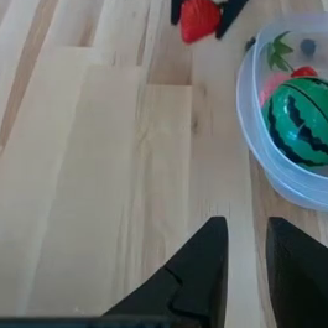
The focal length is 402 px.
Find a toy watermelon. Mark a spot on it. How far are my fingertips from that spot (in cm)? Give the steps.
Where the fingertips would meet: at (254, 238), depth ≈ 11.0 cm
Toy watermelon: at (306, 119), depth ≈ 23.9 cm
Ahead = object depth - fingertip depth = 23.9 - 11.0 = 12.9 cm
Right of the fingertips ≈ 4.3 cm
Down from the fingertips ≈ -4.8 cm
Straight-line distance = sqrt(ahead^2 + right^2 + down^2) = sqrt(12.9^2 + 4.3^2 + (-4.8)^2) = 14.4 cm
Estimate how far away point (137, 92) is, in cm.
32.7
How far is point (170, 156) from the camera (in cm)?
29.3
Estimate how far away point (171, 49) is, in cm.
35.9
